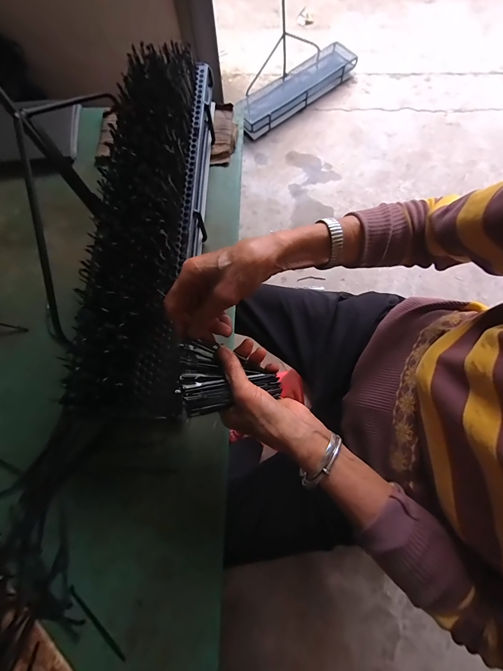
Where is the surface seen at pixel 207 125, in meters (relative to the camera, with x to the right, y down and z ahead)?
(-0.078, -0.378, 0.548)

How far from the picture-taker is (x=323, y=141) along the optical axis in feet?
4.593

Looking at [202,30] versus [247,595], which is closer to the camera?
[247,595]

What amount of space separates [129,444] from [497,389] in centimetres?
43.4

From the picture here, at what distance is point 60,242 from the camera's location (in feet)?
1.807

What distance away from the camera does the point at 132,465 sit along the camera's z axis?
0.435 m

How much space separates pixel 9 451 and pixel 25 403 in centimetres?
7.2

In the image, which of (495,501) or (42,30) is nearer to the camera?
(495,501)

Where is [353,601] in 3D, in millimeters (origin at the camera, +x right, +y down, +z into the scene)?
(292, 763, 875)

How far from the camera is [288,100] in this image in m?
1.355

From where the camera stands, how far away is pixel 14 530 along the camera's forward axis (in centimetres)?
40.7

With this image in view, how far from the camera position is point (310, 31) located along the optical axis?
169.6 centimetres

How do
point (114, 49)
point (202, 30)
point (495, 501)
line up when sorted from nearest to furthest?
point (495, 501)
point (202, 30)
point (114, 49)

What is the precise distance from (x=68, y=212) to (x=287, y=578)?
1.049 meters

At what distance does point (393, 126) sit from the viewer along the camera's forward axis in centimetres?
142.0

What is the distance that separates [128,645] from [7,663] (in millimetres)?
143

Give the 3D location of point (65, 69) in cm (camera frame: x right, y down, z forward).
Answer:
(-77.3, -110.5, 126.5)

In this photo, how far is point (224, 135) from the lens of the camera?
0.600 meters

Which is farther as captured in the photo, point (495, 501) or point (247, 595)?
point (247, 595)

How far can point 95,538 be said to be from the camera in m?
0.418

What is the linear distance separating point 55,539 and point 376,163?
63.33 inches

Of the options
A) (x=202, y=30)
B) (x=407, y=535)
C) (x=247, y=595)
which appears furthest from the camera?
(x=202, y=30)

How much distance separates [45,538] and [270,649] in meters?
0.768
